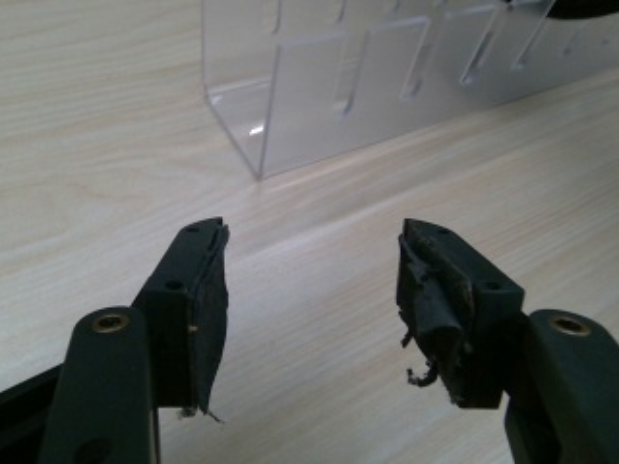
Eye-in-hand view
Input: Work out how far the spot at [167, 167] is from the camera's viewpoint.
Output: 18.9 cm
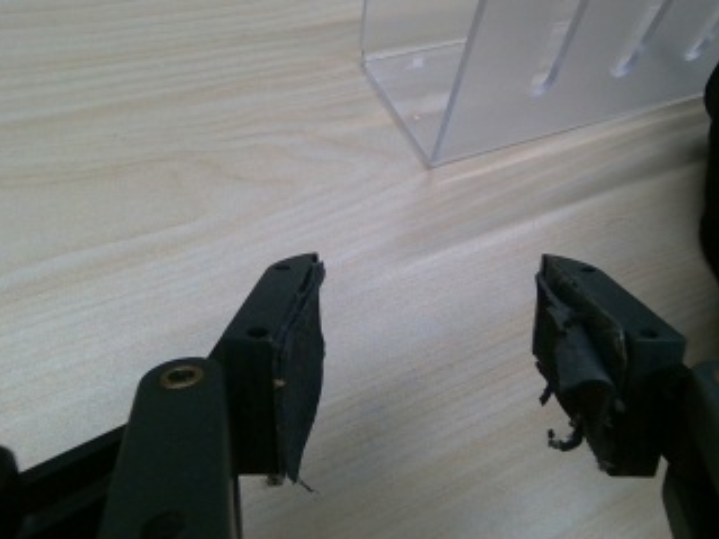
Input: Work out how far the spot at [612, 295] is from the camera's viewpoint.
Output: 8.1 cm
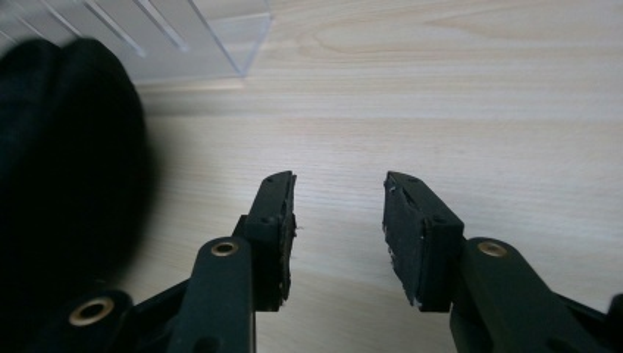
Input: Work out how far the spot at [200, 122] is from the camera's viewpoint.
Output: 20.6 cm
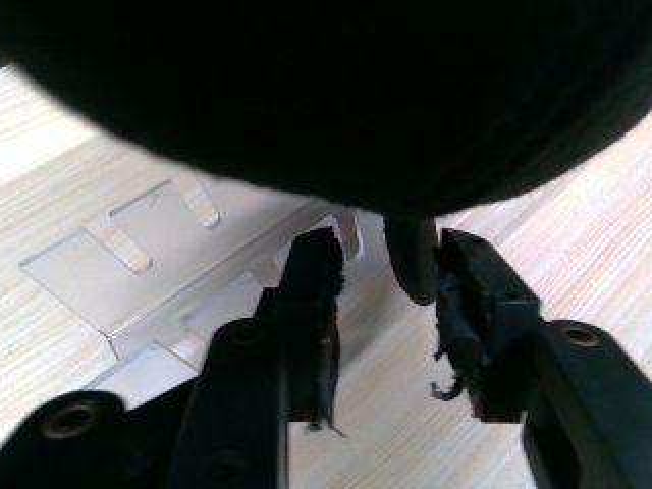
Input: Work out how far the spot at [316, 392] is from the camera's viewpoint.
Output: 8.0 cm
